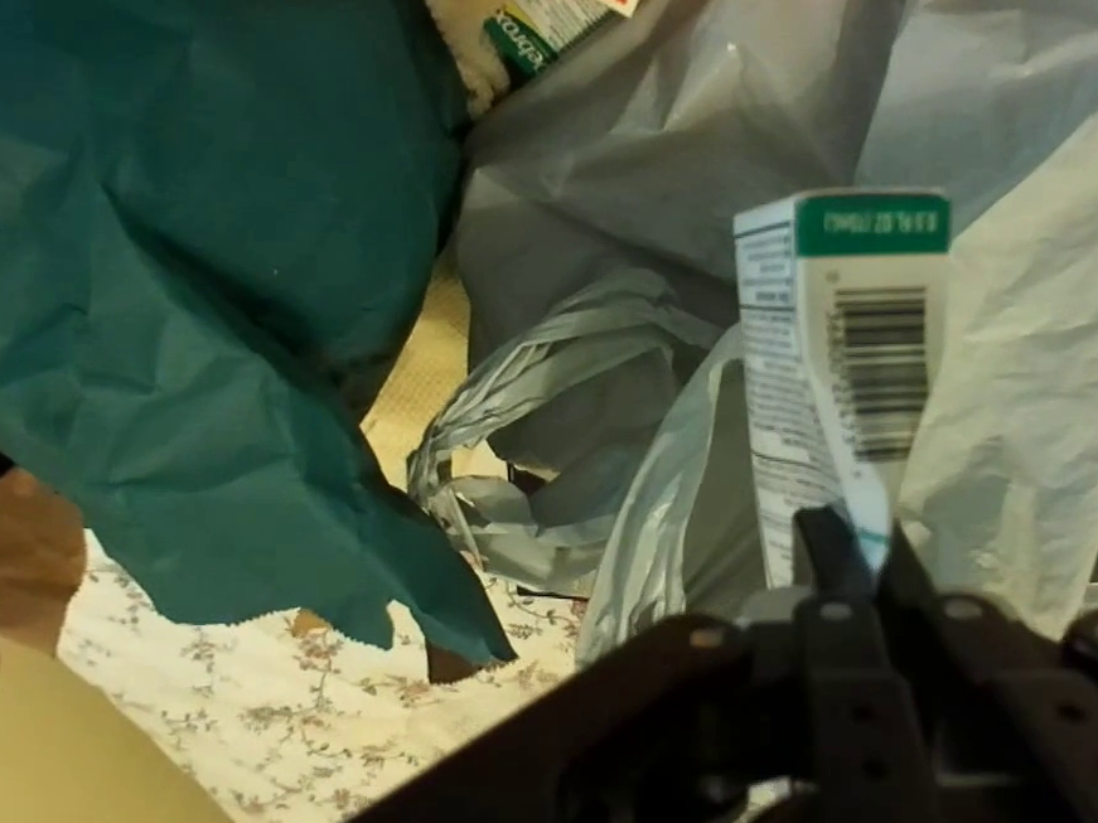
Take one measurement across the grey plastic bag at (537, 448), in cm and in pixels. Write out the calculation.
Actual span ≈ 13.0 cm
Edge pixels: (479, 562), (629, 269)
Apparent span = sqrt((629 - 479)^2 + (562 - 269)^2) = 329 px
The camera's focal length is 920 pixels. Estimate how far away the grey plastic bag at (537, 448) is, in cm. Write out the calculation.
Depth = focal length * actual span / apparent span = 920 * 13.0 / 329 = 36.4 cm
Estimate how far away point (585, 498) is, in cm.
36.3
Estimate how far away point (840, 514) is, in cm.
16.1
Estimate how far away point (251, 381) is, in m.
0.274
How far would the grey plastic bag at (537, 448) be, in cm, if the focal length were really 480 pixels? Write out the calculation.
Depth = focal length * actual span / apparent span = 480 * 13.0 / 329 = 19.0 cm
